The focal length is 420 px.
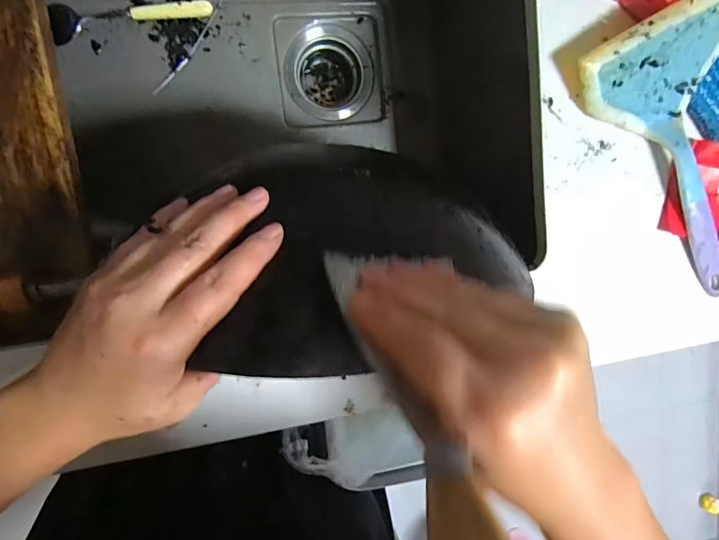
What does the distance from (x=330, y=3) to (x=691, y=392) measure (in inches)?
73.14

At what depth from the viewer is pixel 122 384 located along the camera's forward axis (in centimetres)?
19.5

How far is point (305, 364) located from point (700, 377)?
191.0cm

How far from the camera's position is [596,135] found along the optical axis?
1.128 ft

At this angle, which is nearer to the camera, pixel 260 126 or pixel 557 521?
pixel 557 521

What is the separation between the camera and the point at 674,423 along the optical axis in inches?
64.27

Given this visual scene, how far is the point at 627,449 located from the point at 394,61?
75.07 inches

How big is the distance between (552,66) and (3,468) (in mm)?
430

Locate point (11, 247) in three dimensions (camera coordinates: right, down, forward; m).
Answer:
(-0.262, -0.017, 0.314)

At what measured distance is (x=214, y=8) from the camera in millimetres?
472

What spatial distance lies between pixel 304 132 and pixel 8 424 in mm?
409

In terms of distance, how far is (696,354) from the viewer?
60.98 inches

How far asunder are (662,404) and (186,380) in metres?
1.973

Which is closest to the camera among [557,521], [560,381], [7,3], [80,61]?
[560,381]

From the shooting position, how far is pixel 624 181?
361mm

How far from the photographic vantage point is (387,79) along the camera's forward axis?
52.4 cm

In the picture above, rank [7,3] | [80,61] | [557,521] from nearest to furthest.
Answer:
1. [557,521]
2. [7,3]
3. [80,61]

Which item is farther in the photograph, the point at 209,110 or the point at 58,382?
the point at 209,110

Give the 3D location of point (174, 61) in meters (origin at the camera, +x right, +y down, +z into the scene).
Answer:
(-0.209, -0.235, 0.473)

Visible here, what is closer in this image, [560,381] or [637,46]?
[560,381]

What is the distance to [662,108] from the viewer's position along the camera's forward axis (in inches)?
13.46

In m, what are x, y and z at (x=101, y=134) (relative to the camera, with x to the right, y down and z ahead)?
(-0.279, -0.146, 0.451)

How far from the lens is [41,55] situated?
30.8 centimetres
